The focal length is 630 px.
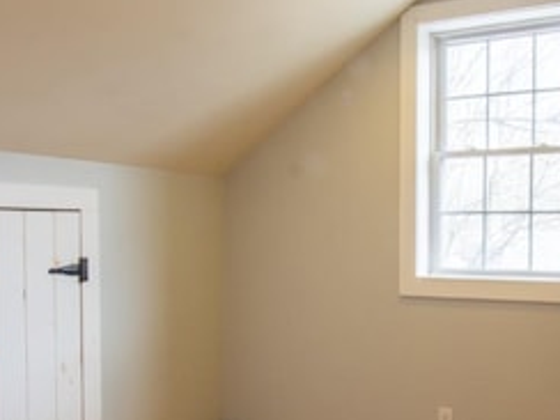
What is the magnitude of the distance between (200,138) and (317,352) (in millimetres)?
1203

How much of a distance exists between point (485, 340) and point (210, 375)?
60.1 inches

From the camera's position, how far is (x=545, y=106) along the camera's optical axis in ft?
8.95

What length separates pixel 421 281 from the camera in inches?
112

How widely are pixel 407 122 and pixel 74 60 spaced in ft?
4.68

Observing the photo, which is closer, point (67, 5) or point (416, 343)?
point (67, 5)

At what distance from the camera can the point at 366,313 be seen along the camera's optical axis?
304 centimetres

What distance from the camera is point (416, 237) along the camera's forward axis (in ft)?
9.48

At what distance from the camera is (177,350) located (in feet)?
10.8

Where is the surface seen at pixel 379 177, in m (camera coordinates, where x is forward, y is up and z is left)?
(3.01, 0.15, -0.50)

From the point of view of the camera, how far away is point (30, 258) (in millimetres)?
2654

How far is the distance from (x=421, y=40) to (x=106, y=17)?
141 centimetres

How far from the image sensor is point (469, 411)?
2720 millimetres

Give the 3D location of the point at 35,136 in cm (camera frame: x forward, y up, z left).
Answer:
(256, 27, 89)

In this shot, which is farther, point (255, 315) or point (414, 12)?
point (255, 315)

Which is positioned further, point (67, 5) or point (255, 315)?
point (255, 315)

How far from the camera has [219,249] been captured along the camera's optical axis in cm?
355

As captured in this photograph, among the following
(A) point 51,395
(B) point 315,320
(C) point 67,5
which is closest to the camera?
(C) point 67,5

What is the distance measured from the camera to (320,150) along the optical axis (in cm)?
320

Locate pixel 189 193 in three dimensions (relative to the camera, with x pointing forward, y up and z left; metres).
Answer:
(3.38, 0.08, 0.44)

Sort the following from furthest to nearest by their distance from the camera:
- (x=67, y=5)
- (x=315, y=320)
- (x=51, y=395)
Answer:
(x=315, y=320) > (x=51, y=395) > (x=67, y=5)

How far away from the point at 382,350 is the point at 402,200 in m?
0.73

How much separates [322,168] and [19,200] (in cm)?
135
